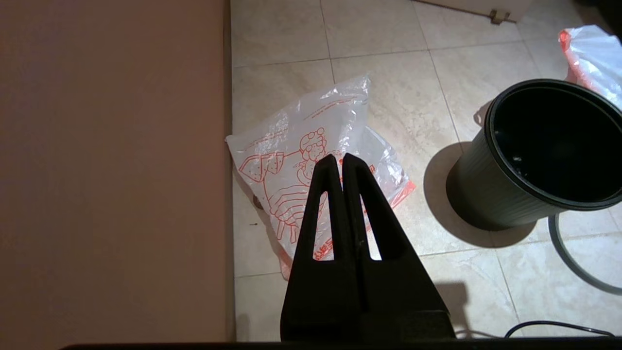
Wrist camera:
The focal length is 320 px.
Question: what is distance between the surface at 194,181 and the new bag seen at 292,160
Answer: 27.0 centimeters

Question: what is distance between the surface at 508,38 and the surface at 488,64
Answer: 13.3 centimeters

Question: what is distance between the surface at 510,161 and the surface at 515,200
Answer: 26.5 centimeters

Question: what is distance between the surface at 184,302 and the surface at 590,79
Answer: 80.1 centimeters

